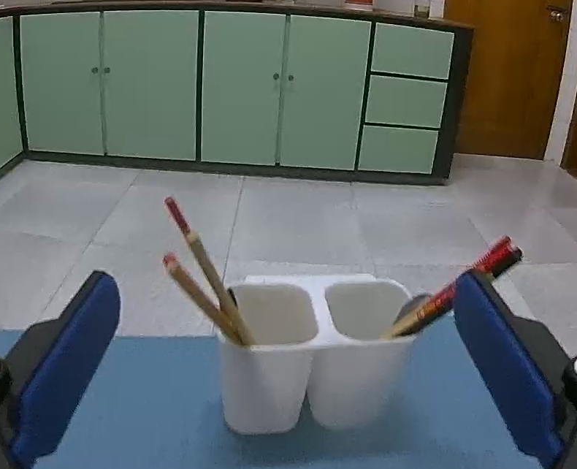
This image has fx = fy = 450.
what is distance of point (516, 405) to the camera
About 8.6 centimetres.
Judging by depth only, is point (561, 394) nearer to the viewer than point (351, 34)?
Yes.
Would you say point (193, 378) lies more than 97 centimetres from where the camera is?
No.
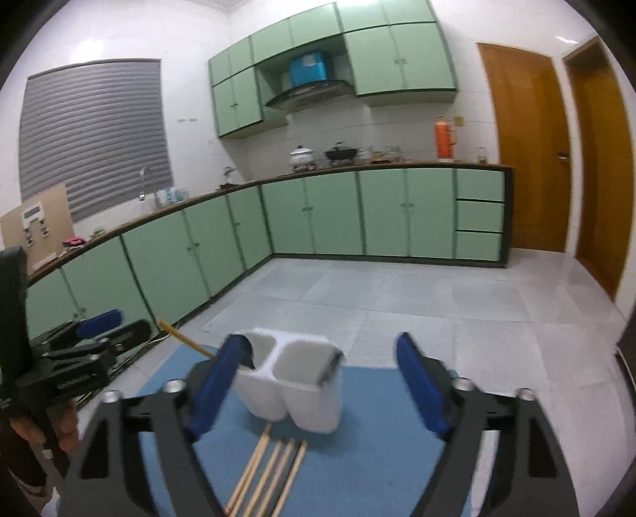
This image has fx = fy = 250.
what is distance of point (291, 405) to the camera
About 26.2 centimetres.
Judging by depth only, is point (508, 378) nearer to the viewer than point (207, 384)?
No.
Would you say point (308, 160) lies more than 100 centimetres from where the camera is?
Yes.
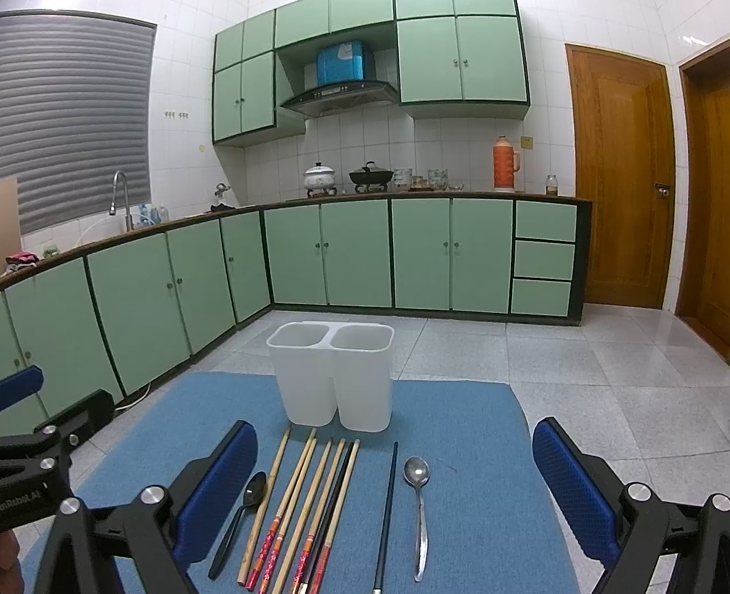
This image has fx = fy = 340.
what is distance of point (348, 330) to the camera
About 43.3 centimetres.
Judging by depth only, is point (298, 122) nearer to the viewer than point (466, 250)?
No.
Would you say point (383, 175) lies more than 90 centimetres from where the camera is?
Yes.
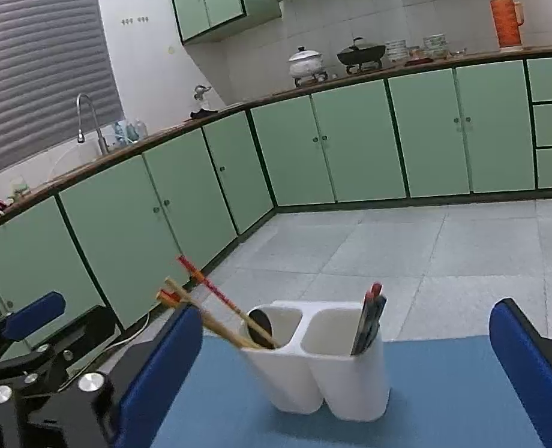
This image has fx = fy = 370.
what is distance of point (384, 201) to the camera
About 210.5 centimetres.
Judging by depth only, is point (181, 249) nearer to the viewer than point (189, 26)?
Yes.
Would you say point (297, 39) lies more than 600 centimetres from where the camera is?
No.
